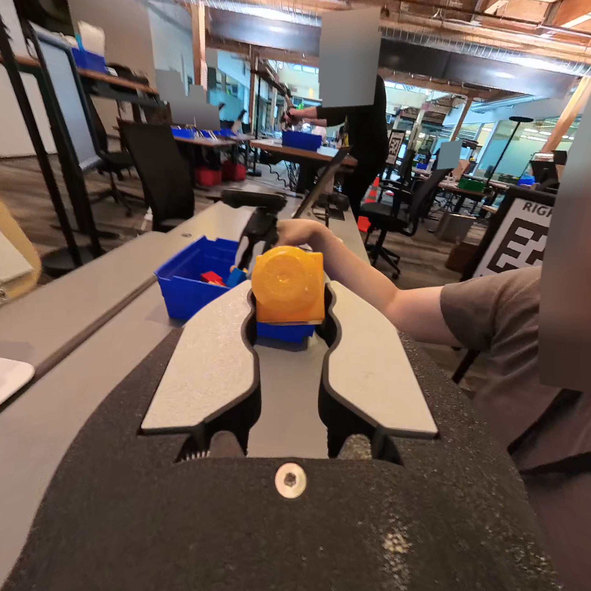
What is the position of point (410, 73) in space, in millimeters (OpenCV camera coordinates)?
(2061, -3971, 4695)

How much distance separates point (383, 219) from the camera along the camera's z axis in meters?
2.30

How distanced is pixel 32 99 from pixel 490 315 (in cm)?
598.3

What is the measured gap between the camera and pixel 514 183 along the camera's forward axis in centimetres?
501.9

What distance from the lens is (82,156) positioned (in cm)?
75.9

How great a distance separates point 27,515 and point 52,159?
5864 mm

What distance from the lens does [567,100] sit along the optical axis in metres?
4.71

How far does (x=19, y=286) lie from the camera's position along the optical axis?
31.0 centimetres

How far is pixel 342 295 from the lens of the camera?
0.375 ft

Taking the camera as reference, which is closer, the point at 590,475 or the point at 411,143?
the point at 590,475

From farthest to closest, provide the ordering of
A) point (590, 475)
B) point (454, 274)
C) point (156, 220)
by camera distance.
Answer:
point (454, 274)
point (156, 220)
point (590, 475)

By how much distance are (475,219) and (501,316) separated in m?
4.37

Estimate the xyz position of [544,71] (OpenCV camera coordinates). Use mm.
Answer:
(4249, -3826, 4489)

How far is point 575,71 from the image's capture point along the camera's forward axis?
4.21m

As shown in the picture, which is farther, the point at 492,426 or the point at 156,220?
the point at 156,220

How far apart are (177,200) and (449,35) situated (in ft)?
18.18

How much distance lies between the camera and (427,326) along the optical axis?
47.1 cm
